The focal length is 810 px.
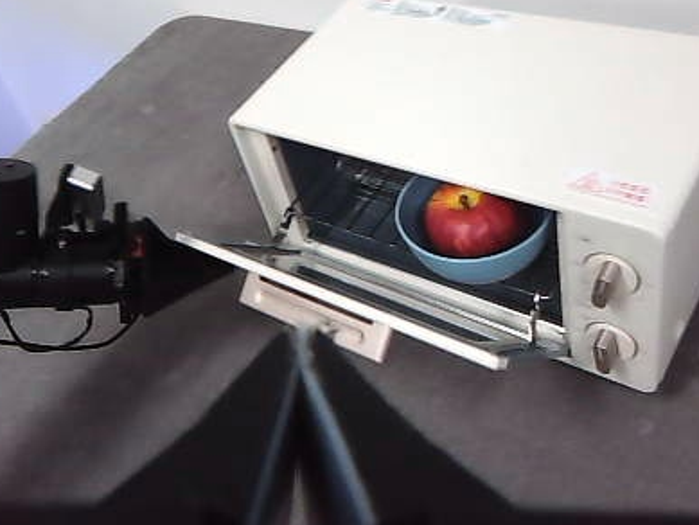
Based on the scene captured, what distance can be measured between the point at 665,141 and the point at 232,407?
0.51m

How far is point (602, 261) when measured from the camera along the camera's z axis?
54.3 cm

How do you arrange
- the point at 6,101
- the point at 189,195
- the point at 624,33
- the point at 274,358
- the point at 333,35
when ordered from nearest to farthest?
1. the point at 274,358
2. the point at 624,33
3. the point at 333,35
4. the point at 189,195
5. the point at 6,101

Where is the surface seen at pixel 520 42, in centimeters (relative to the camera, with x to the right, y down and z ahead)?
(13.9, -17.9, 65.4)

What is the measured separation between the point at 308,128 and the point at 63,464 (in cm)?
36.7

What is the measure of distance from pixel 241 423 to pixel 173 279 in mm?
587

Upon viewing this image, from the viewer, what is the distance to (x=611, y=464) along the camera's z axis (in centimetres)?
62.8

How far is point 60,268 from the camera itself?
611 mm

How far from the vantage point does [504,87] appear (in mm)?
620

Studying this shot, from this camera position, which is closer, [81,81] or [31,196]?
[31,196]

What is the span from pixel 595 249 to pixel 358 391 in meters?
0.46

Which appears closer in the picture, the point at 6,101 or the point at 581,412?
the point at 581,412

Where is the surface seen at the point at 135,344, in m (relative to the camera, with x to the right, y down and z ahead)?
(-0.209, 0.080, 0.792)

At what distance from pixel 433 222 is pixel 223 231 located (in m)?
0.31

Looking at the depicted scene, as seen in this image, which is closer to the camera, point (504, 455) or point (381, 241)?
point (504, 455)

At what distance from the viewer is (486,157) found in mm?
573

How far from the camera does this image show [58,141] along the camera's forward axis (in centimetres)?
104.4

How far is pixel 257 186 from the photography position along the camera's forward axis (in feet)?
2.38

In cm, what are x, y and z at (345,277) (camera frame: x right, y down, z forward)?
(-0.3, 1.4, 76.1)

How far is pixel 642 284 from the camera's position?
0.54 m

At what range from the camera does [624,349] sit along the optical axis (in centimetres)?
59.9

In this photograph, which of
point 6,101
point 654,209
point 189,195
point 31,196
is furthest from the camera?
point 6,101
